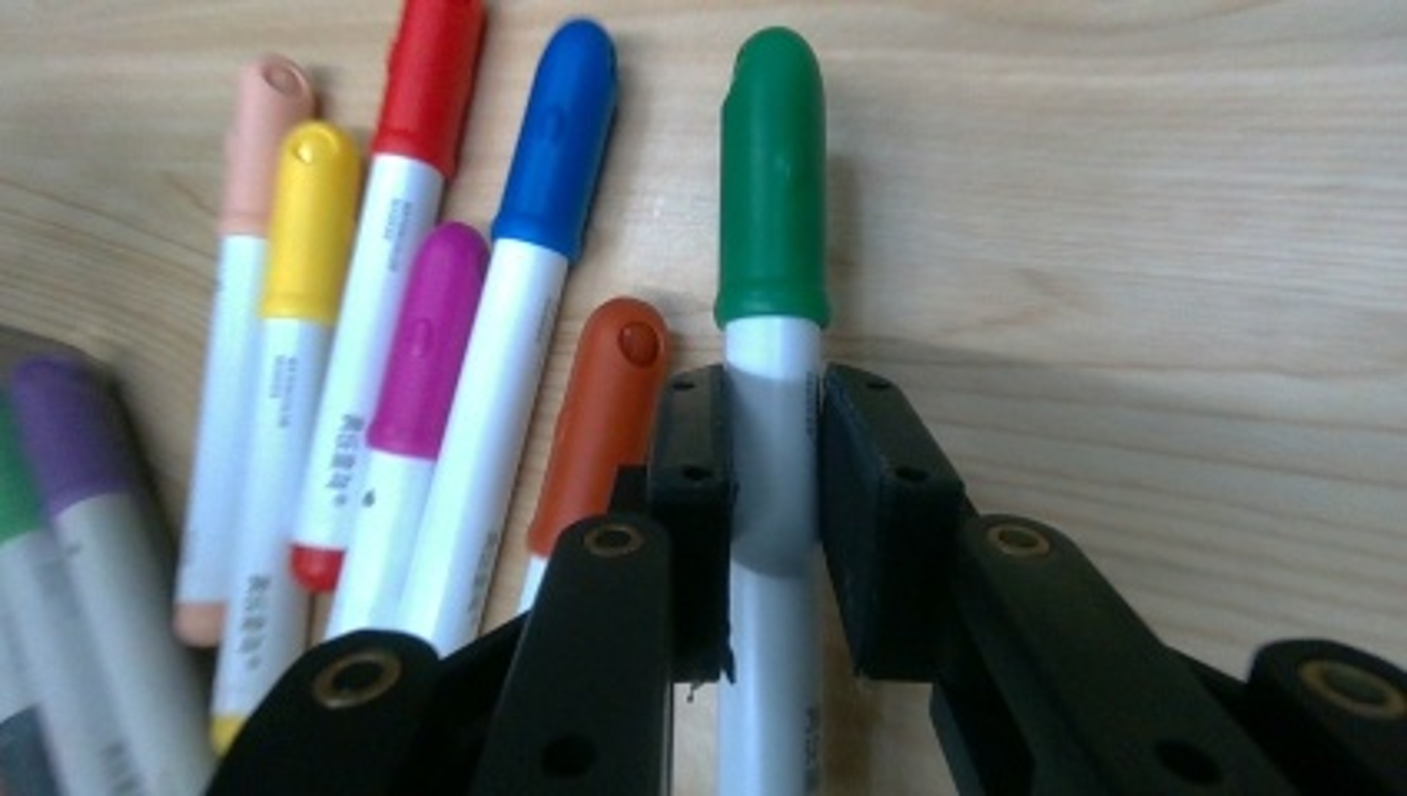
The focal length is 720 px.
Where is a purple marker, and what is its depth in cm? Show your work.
Position in the image: (436, 310)
Opposite edges: (373, 424), (441, 442)
Span in pixels = sqrt((441 - 373)^2 + (442 - 424)^2) = 70 px
Real span: about 1.4 cm
Distance = focal length * real span / span in pixels = 720 * 1.4 / 70 = 14.4 cm
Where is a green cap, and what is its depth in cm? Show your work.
Position in the image: (774, 107)
Opposite edges: (721, 175), (824, 175)
Span in pixels = 824 - 721 = 103 px
Real span: about 1.4 cm
Distance = focal length * real span / span in pixels = 720 * 1.4 / 103 = 9.8 cm
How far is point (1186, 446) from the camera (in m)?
0.11
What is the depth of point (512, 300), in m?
0.13
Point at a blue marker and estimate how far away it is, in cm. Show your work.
Position in the image: (539, 223)
Opposite edges: (477, 326), (544, 344)
Span in pixels = sqrt((544 - 477)^2 + (344 - 326)^2) = 69 px
Real span: about 1.3 cm
Distance = focal length * real span / span in pixels = 720 * 1.3 / 69 = 13.6 cm
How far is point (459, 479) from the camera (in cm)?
13.3
